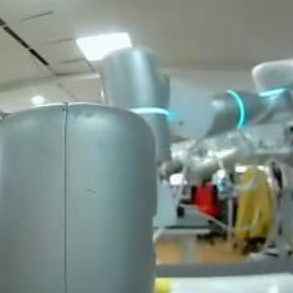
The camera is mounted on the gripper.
Comparing how far the spot at pixel (227, 71) and the probe near (73, 258) are from the camera, the farther is the spot at pixel (227, 71).
The 3D distance between the spot at pixel (286, 90) and the probe near (73, 258) comes to 2.5 ft.
Relative to the camera, the spot at pixel (150, 152) sits at a depth of 0.3 ft.
In the real scene, the spot at pixel (210, 191) and the spot at pixel (78, 40) are separated by 9.5 ft, point to point.
In this image, the depth of the spot at pixel (276, 276) is roughly 2.0 ft.
